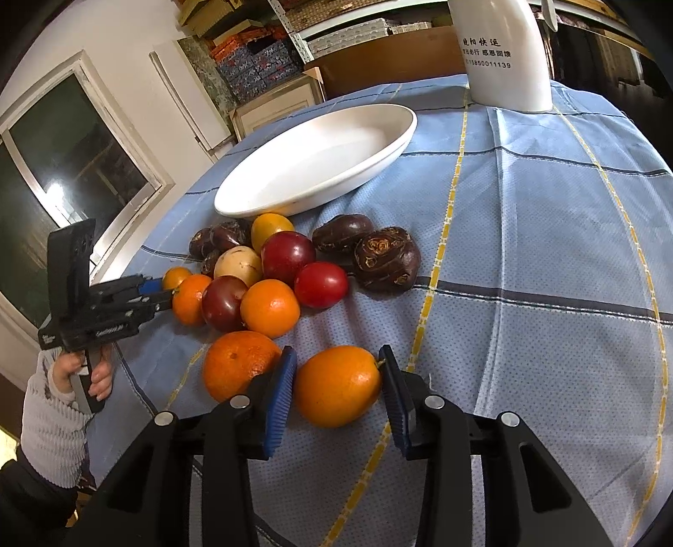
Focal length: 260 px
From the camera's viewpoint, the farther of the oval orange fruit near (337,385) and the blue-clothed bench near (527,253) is the blue-clothed bench.
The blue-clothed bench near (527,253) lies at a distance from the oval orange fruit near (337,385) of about 13 cm.
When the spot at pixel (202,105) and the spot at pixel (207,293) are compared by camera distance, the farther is the spot at pixel (202,105).
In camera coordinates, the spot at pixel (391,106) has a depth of 28 cm.
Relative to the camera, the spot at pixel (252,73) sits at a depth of 114 cm.
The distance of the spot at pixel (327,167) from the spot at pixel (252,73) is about 146 cm.
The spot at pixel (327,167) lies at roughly 28 cm from the camera.
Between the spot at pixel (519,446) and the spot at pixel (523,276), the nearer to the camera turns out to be the spot at pixel (519,446).
